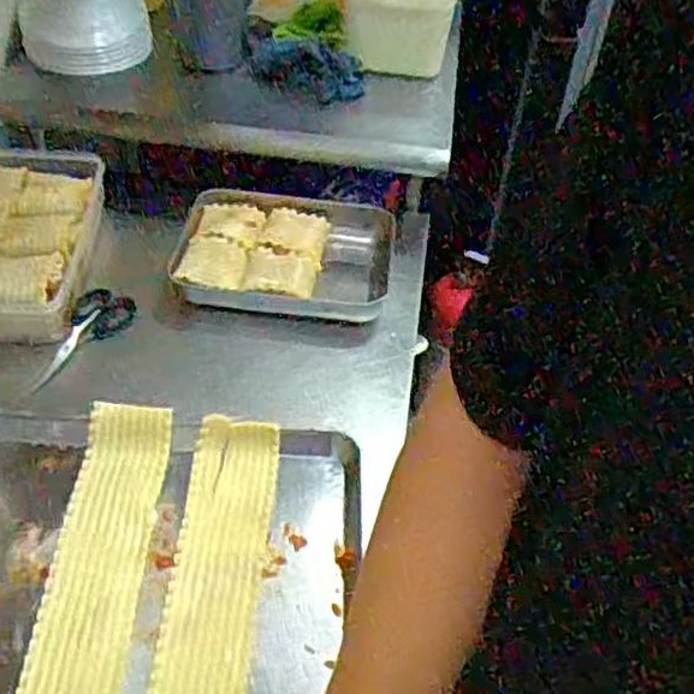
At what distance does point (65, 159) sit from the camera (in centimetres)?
95.5

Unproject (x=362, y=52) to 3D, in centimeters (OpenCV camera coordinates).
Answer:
(2.1, -40.7, 110.0)

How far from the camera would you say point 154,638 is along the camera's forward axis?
63.0 cm

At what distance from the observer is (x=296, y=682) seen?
2.033ft

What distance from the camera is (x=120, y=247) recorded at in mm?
905

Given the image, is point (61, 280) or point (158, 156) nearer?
point (61, 280)

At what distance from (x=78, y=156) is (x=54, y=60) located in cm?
12.8

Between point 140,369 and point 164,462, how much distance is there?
133mm

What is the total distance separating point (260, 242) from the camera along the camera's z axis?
942mm

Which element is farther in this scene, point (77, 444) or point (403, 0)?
point (403, 0)

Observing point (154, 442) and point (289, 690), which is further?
point (154, 442)

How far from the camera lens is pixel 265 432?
0.759 metres

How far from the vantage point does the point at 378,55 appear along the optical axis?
1.126m

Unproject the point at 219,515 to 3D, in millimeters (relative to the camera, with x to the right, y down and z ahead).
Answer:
(-115, 151, 714)

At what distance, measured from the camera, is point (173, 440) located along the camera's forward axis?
74.5 cm

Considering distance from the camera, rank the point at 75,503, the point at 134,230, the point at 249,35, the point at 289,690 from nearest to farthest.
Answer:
the point at 289,690
the point at 75,503
the point at 134,230
the point at 249,35

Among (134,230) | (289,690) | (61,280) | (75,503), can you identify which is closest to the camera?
(289,690)

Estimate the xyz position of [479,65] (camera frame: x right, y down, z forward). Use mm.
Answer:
(161, -342, 971)

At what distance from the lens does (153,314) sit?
863 mm

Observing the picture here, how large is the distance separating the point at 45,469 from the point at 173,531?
0.134 m

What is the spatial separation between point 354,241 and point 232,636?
0.524m

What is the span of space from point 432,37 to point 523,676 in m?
0.947

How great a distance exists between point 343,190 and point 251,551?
0.492 m
